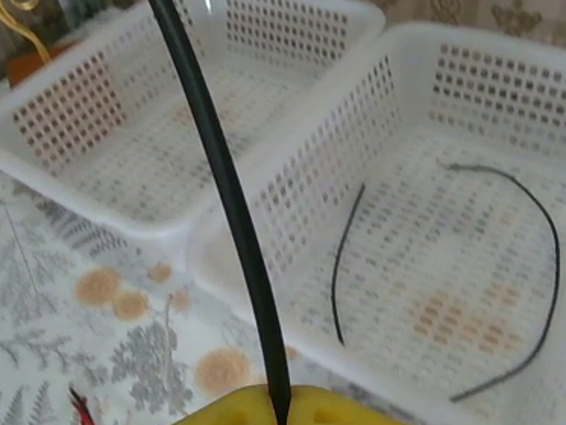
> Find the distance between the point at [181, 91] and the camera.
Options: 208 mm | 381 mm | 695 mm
695 mm
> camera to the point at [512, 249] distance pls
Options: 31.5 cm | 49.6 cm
49.6 cm
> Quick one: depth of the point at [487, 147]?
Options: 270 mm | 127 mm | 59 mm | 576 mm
576 mm
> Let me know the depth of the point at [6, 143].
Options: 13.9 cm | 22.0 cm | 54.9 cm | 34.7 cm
54.9 cm
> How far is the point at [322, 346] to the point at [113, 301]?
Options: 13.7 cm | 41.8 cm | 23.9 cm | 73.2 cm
23.9 cm
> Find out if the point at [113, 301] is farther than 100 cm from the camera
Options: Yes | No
No
